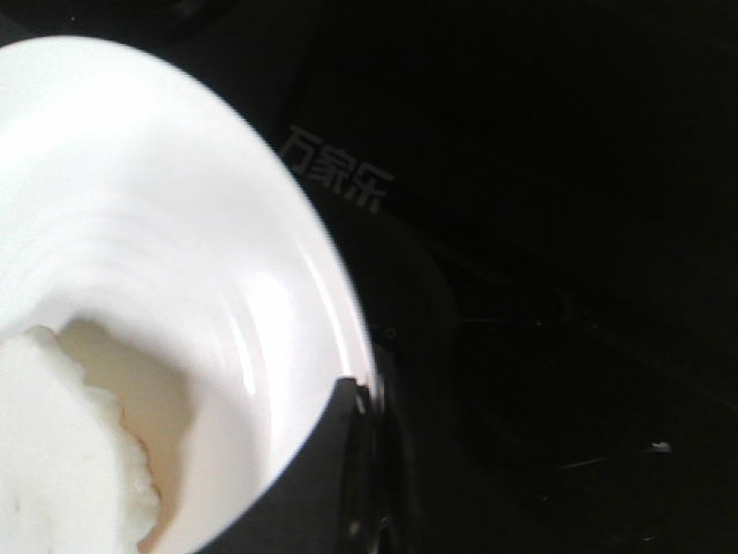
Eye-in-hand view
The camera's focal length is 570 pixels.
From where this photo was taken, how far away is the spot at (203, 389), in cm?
Approximately 14.4 cm.
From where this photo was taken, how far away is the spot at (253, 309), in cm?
Approximately 13.7 cm.
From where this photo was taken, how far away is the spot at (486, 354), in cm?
Approximately 18.6 cm.
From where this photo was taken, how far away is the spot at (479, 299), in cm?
Approximately 18.9 cm.
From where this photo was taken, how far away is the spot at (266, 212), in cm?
Approximately 12.8 cm.
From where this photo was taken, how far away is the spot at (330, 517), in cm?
Approximately 6.8 cm.
